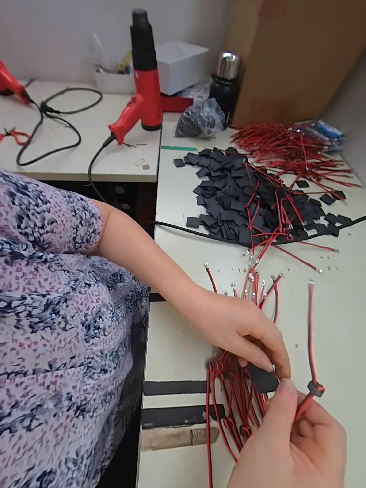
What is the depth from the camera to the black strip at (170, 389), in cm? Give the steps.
Opposite edges: (143, 388), (206, 387)
True span across the line of sight ≈ 9.3 cm
Span in the image = √((206 - 143)² + (388 - 387)²) = 63 px
Focal length ≈ 170 px
Distance = focal length · true span / span in the image = 170 · 9.3 / 63 = 25.1 cm
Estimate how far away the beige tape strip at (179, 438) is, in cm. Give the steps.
Opposite edges: (139, 440), (219, 435)
True span across the line of sight ≈ 10.5 cm
Span in the image = √((219 - 139)² + (440 - 435)²) = 80 px
Distance = focal length · true span / span in the image = 170 · 10.5 / 80 = 22.3 cm
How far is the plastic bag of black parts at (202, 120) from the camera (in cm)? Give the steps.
Opposite edges: (177, 121), (225, 121)
True span across the line of sight ≈ 15.2 cm
Span in the image = 225 - 177 = 48 px
Distance = focal length · true span / span in the image = 170 · 15.2 / 48 = 53.8 cm
